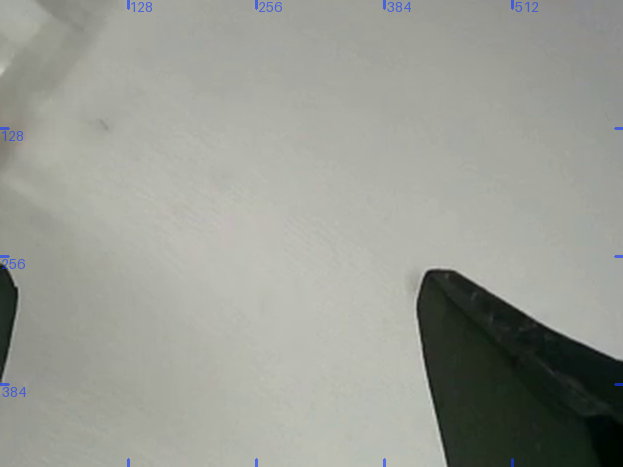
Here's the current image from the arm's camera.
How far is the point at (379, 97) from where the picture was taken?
15.1 inches

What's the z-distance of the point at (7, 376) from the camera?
13.3 inches

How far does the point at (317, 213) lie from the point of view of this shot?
15.2 inches

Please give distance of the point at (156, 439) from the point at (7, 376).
3.2 inches

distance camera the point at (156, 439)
15.0 inches

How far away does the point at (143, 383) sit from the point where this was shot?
14.5 inches

